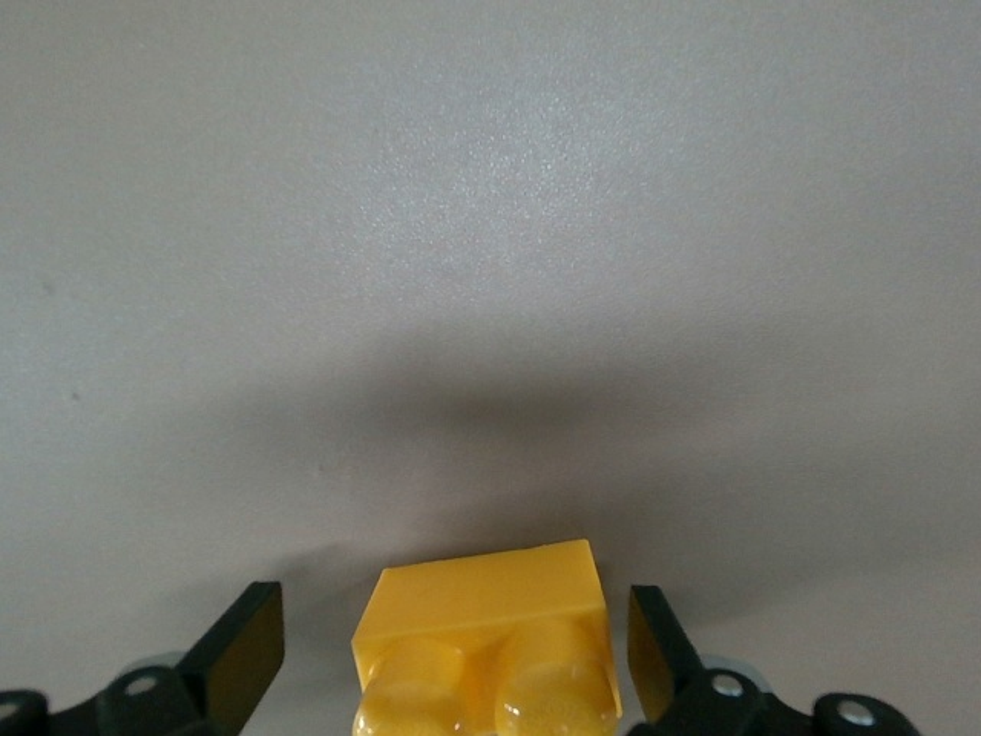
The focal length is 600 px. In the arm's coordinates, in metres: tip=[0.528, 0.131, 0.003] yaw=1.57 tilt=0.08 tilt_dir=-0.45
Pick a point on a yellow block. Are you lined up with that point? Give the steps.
Yellow block: pixel (488, 641)
Where the gripper would land: (458, 599)
Error right in the picture ≈ 0.009 m
Error up in the picture ≈ 0.002 m
Picture right, in the arm's axes = (cos(yaw), sin(yaw)) = (cos(1.57), sin(1.57)) = (0.001, 1.000)
Picture up, in the arm's axes = (-sin(yaw), cos(yaw)) = (-1.000, 0.001)
Move = error right × picture right + error up × picture up = 0.009 × (0.001, 1.000) + 0.002 × (-1.000, 0.001) = (-0.002, 0.009) m
Goal = tip + move = (0.528, 0.131) + (-0.002, 0.009) = (0.526, 0.140) m
Distance to move = √((-0.002)² + 0.009²) = 0.009 m
Lined up (within 0.02 m)? 0.009 < 0.02, so yes
